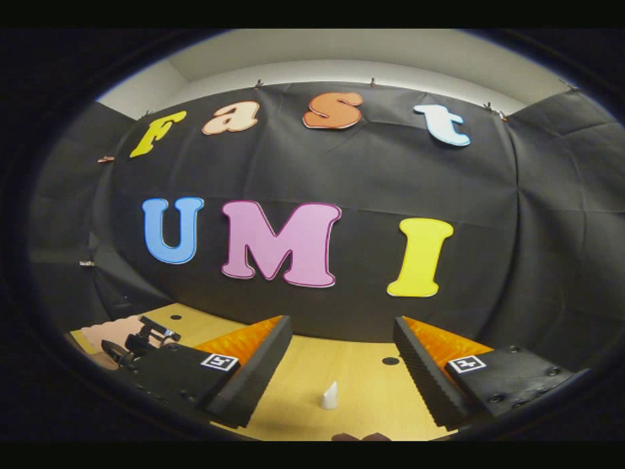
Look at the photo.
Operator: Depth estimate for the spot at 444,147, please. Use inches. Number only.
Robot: 19.6
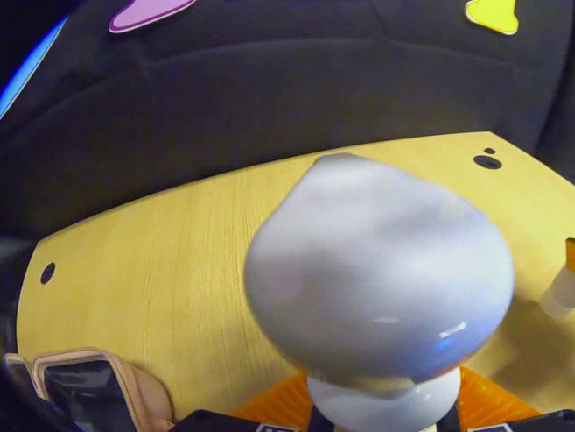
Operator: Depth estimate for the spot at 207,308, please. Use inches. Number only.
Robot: 10.9
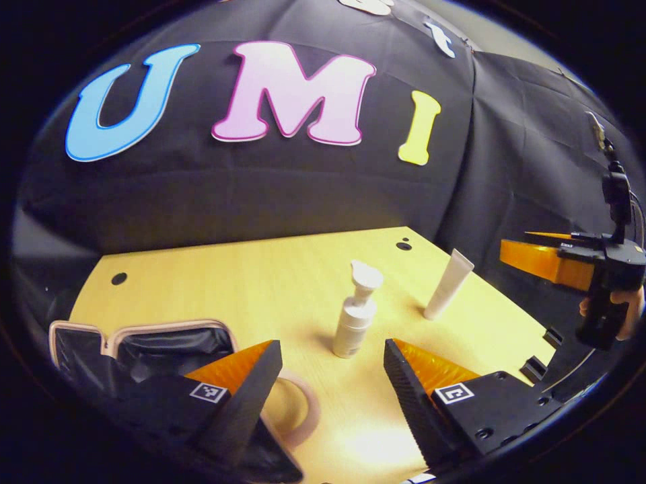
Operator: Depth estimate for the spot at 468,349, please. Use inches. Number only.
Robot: 12.5
